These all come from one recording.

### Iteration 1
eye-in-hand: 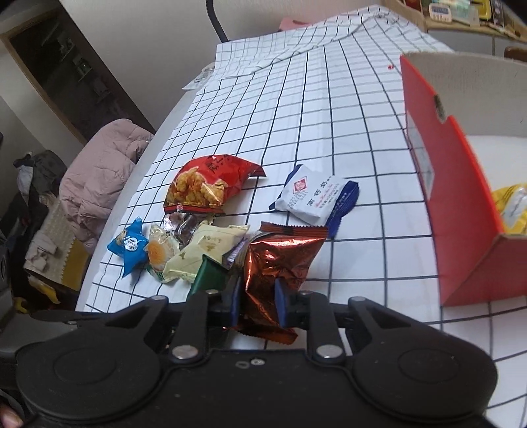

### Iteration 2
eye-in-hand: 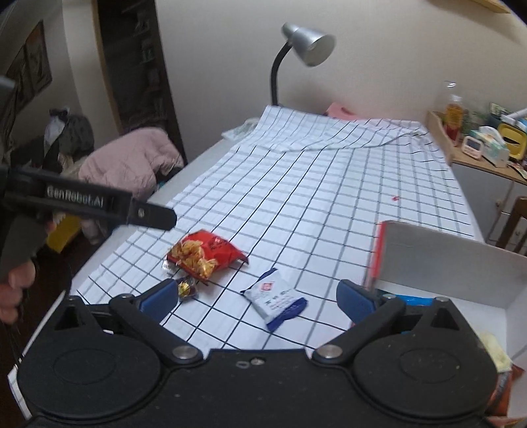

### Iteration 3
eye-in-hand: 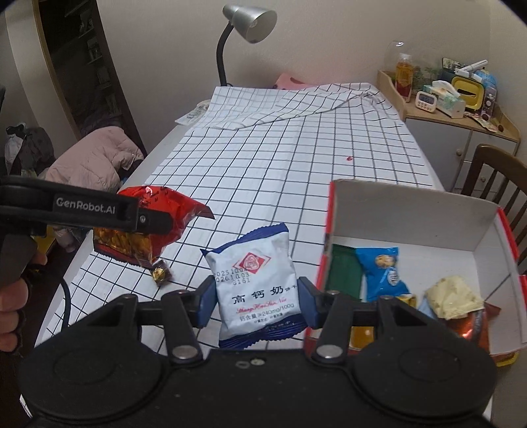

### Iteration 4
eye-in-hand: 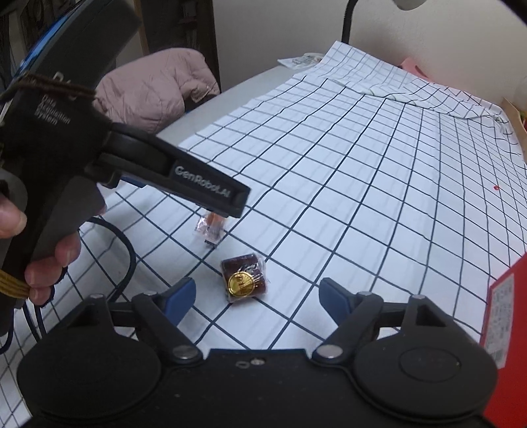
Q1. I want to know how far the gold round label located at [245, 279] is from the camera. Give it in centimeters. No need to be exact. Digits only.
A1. 18

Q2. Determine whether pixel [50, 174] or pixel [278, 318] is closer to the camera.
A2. pixel [50, 174]

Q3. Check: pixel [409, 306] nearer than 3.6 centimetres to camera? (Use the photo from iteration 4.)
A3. no

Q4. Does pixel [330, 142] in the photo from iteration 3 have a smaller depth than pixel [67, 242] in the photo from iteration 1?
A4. yes

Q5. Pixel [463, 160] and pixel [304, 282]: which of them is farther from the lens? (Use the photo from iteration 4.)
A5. pixel [463, 160]

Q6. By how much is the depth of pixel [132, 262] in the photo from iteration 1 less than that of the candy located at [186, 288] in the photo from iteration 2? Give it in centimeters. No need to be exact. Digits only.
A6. 6

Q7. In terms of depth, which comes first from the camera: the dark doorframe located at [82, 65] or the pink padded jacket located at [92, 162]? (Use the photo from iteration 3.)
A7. pink padded jacket

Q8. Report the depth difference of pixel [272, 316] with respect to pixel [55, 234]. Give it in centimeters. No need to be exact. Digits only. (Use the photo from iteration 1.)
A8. -115

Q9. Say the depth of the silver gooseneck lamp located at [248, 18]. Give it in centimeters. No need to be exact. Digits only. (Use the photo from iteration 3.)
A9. 54

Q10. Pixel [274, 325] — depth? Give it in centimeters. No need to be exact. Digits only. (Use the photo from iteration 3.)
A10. 13

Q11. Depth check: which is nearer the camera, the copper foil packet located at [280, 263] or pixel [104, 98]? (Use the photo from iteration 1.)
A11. copper foil packet located at [280, 263]

